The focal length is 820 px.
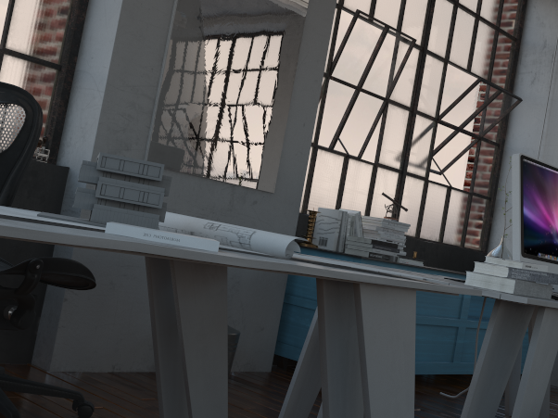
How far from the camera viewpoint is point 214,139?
13.7 feet

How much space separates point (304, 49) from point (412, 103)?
1485 mm

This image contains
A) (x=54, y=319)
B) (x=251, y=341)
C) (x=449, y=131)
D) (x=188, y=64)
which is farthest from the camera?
(x=449, y=131)

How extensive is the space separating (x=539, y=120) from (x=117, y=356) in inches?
160

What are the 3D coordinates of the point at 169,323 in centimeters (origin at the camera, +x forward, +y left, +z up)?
(276, 36, -38)

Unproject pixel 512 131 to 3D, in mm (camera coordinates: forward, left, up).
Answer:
(6632, -1919, 641)

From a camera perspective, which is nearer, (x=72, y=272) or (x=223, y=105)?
(x=72, y=272)

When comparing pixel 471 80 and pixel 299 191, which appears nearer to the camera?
pixel 299 191

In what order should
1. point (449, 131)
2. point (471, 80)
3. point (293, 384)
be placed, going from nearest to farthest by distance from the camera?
1. point (293, 384)
2. point (449, 131)
3. point (471, 80)

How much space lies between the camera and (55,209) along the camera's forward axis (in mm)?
3810

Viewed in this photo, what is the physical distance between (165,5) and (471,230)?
3.51 meters

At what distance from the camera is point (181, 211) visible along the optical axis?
4.09m

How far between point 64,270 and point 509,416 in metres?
2.71

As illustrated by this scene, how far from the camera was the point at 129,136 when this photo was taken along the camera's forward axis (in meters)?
3.84

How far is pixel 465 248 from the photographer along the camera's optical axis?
244 inches

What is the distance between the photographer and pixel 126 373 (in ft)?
12.9

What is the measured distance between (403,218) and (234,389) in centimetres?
234

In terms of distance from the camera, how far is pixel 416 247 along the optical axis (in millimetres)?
5745

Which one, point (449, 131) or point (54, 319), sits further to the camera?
point (449, 131)

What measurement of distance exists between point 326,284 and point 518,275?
927mm

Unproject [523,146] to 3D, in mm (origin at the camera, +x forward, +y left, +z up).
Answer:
(6539, -1984, 504)

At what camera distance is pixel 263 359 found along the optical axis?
4581 mm

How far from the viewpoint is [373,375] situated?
6.79ft
